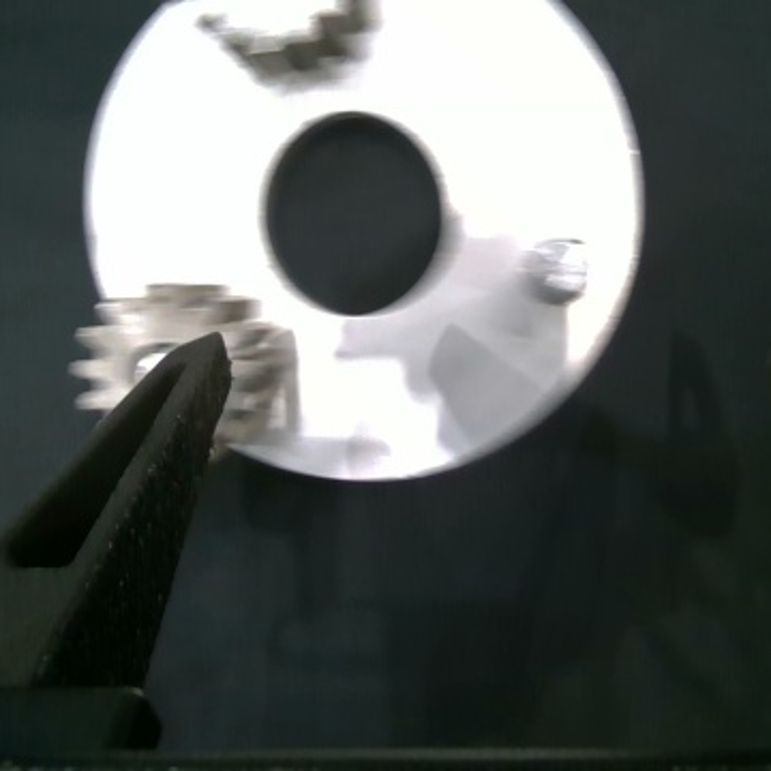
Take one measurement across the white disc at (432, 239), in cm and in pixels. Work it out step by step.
True size ≈ 14.1 cm
Edge pixels: (91, 239), (639, 239)
Size in the image = 639 − 91 = 548 px
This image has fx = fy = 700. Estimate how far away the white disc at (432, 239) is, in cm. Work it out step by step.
Distance from the camera = focal length × true size / size in the image = 700 × 14.1 / 548 = 18.0 cm
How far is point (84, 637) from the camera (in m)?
0.074
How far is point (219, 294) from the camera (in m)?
0.172
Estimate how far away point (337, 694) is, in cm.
20.2
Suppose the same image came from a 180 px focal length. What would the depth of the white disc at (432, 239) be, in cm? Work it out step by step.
Distance from the camera = focal length × true size / size in the image = 180 × 14.1 / 548 = 4.6 cm
